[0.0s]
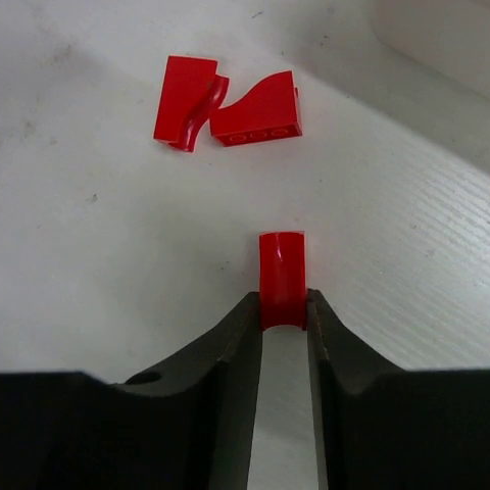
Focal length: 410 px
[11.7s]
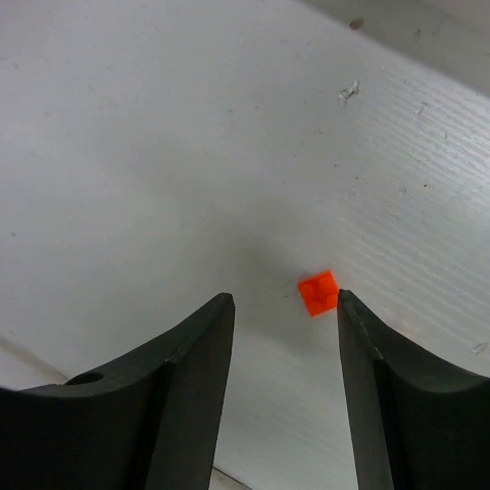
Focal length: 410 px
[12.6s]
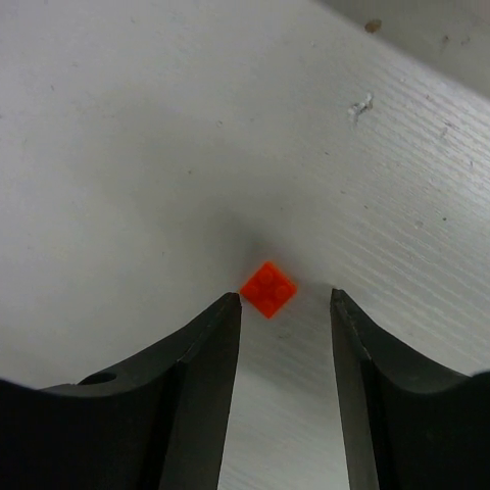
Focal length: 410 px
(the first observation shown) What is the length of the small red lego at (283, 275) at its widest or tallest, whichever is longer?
Around 3.3 cm
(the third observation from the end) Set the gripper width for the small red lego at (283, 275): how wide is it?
Around 1.6 cm
